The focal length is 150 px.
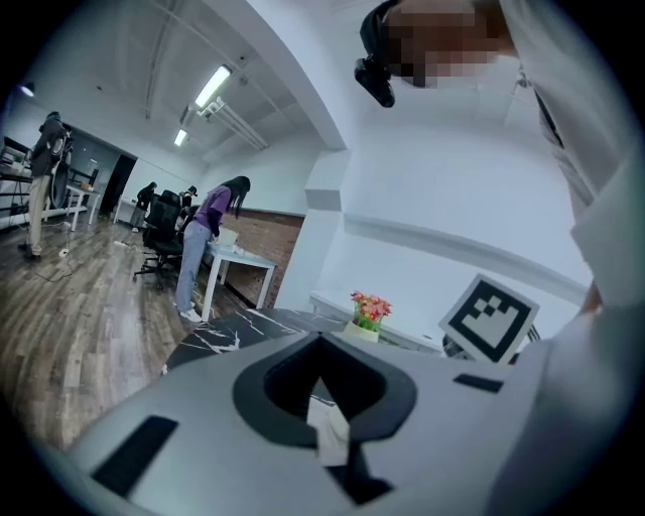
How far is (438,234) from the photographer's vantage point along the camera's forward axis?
102.9cm

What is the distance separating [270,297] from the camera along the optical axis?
1.834 meters

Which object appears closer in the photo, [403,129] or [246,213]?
[403,129]

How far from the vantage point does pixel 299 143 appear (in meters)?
2.042

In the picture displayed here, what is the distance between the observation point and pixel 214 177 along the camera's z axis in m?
3.532

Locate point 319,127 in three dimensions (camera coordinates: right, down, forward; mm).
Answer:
(-21, -1184, 1130)

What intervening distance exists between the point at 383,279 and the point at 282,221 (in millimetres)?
1476

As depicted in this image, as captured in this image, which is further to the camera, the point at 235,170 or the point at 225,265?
the point at 235,170

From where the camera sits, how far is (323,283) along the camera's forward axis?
1403 millimetres

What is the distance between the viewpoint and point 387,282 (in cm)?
125.2

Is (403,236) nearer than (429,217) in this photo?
No

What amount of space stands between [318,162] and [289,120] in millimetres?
1506

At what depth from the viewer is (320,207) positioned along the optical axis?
4.917ft

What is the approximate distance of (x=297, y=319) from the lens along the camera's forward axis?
55.6cm

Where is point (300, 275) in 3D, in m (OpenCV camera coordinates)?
(-0.207, 0.172, 1.453)

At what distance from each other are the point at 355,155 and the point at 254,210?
166.2cm

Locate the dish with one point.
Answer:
(328, 427)

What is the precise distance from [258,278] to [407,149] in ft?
7.647
